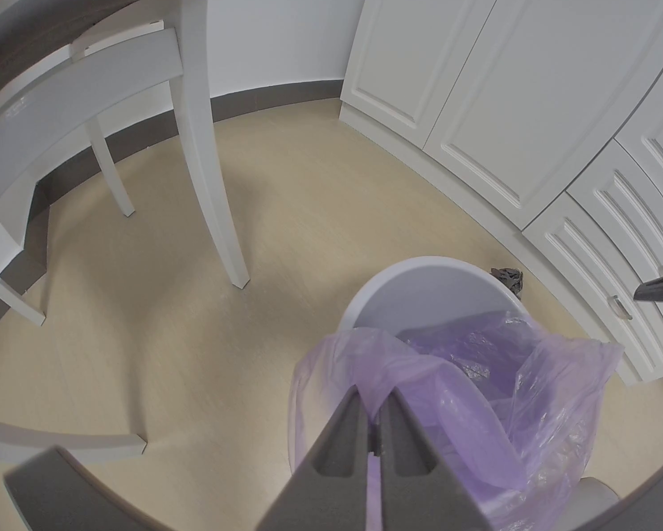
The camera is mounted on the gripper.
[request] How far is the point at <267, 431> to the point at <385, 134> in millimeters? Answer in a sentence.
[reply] Taking depth into account, the point at <267, 431> and the point at <385, 134> are 882 millimetres apart.
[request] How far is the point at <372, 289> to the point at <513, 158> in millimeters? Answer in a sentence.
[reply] Taking depth into account, the point at <372, 289> and the point at <513, 158> are 590 millimetres apart.
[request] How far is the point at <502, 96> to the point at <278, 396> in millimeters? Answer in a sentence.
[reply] Taking depth into account, the point at <502, 96> and the point at <278, 396> are 798 millimetres apart.
